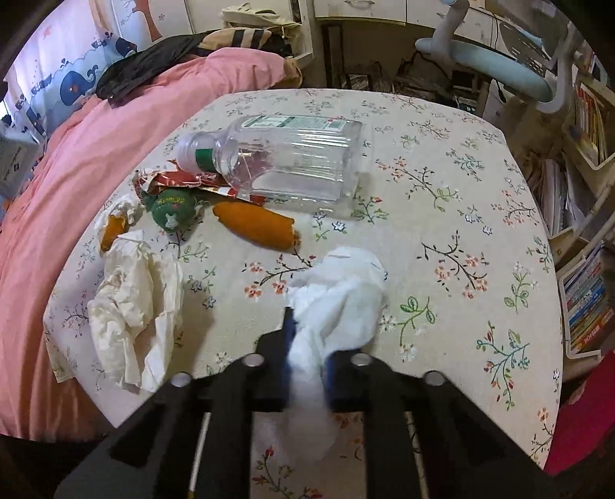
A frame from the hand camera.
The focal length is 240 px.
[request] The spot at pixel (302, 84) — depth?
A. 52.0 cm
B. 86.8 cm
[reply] B
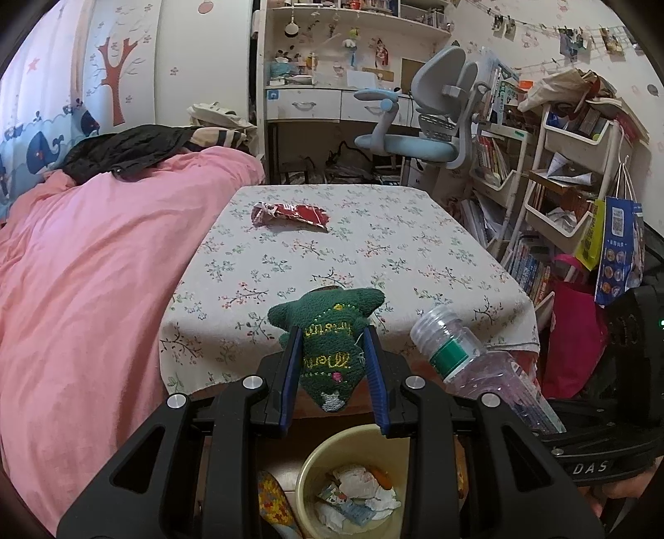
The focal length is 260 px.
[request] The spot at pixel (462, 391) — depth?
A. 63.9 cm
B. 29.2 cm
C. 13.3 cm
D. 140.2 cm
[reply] C
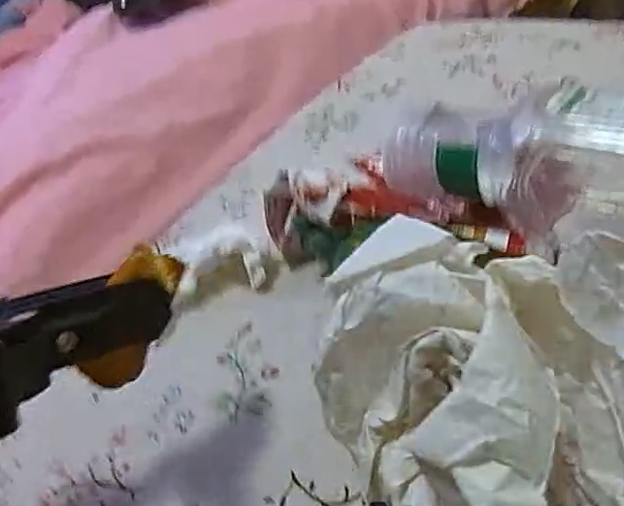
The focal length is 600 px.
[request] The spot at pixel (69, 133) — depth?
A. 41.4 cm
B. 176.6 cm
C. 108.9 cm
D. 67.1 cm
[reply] A
